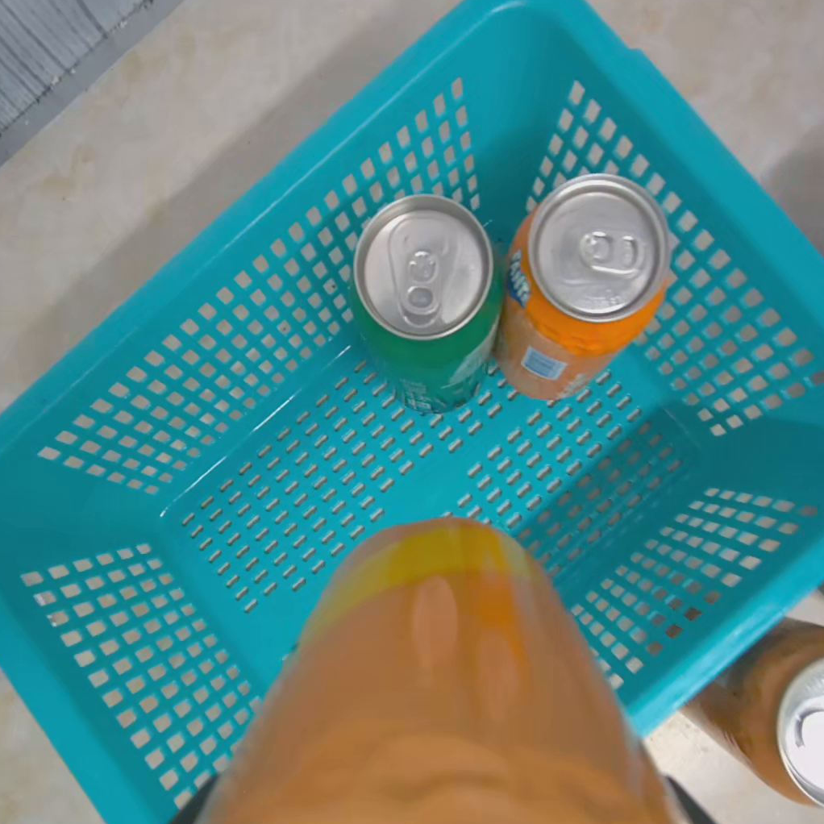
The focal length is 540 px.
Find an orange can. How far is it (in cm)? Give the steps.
Location: (590, 247)
Endpoints: (509, 277), (661, 300)
Apparent span = √((661 − 509)² + (300 − 277)²) = 154 px
Real span ≈ 5.7 cm
Depth = focal length × real span / apparent span = 540 × 5.7 / 154 = 20.0 cm
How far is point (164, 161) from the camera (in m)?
0.34
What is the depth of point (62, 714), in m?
0.22
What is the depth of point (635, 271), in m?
0.20
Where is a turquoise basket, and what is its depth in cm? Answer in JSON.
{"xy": [155, 509], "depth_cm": 31.6}
